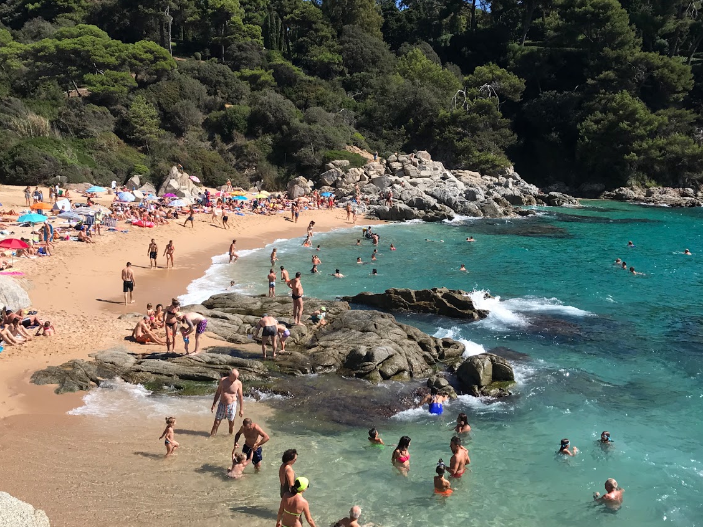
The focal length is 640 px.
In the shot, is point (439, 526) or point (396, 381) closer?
point (439, 526)

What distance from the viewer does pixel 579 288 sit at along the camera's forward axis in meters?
24.7

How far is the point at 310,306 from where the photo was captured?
60.2ft

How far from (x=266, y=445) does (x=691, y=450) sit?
7.63 meters

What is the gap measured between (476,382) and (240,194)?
28.0 metres

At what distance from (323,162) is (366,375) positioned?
36.1 metres

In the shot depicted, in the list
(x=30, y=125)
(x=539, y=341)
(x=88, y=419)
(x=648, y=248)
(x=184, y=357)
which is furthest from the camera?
(x=30, y=125)

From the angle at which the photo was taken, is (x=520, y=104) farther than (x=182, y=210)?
Yes

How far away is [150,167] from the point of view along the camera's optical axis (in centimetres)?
4406

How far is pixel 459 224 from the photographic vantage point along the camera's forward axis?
135ft

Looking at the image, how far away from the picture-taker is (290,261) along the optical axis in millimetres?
27375

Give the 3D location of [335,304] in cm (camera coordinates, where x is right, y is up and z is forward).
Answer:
(-48, -120, 1876)

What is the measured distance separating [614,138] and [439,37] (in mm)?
25371

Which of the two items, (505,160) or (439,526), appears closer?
(439,526)

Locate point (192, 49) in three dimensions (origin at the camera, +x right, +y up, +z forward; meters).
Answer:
(-15.65, 21.12, 62.28)

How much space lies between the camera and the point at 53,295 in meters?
18.3

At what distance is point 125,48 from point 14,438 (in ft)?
154

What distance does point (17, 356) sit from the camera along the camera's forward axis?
1354 centimetres

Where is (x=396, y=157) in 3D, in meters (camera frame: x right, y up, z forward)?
(3.61, 8.53, 52.03)

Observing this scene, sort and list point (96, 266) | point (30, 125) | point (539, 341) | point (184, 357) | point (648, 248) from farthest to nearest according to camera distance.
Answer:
1. point (30, 125)
2. point (648, 248)
3. point (96, 266)
4. point (539, 341)
5. point (184, 357)

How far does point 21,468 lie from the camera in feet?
30.7

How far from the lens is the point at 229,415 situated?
1103 cm

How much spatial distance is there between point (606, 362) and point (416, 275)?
10476 mm
